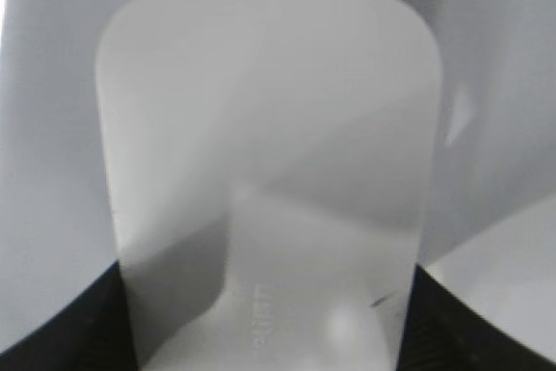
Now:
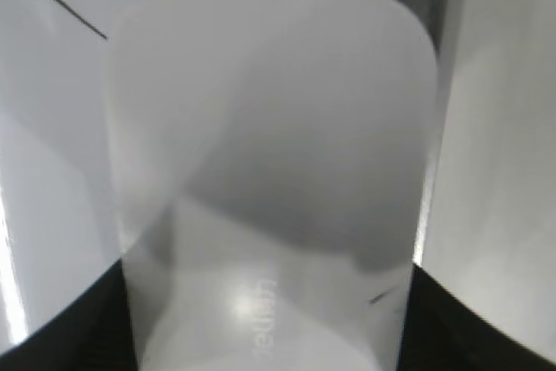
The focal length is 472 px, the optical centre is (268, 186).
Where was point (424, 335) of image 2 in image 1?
on the gripper
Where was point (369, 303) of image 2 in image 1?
moved
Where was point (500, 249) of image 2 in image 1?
out of view
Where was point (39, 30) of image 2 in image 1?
out of view
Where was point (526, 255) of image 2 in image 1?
out of view
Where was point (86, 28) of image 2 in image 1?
out of view
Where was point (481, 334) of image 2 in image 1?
on the gripper
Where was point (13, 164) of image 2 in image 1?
out of view
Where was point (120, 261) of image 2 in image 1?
on the gripper
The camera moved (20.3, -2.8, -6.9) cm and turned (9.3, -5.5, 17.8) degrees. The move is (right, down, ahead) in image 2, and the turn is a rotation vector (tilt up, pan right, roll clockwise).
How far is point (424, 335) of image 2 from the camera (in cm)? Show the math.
Match in image 1: it moves with the camera, so can't triangulate
Estimated depth ≈ 9.0 cm
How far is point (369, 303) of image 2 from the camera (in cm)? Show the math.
Match in image 1: it moved, so can't triangulate
Estimated depth ≈ 10.9 cm
